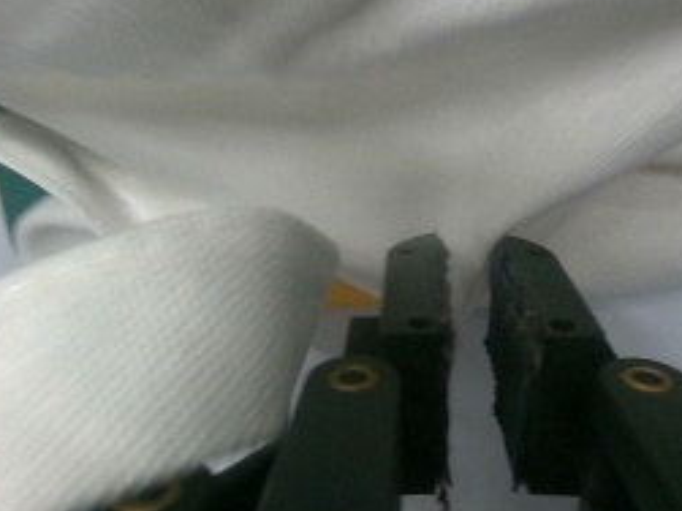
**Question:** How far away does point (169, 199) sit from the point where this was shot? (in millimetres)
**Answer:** About 147 millimetres.

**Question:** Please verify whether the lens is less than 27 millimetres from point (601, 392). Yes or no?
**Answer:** No

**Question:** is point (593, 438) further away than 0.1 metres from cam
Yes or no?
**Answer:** No

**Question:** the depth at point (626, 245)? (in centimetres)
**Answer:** Roughly 11.8 centimetres.

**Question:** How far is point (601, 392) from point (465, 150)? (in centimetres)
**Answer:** About 5.6 centimetres apart.

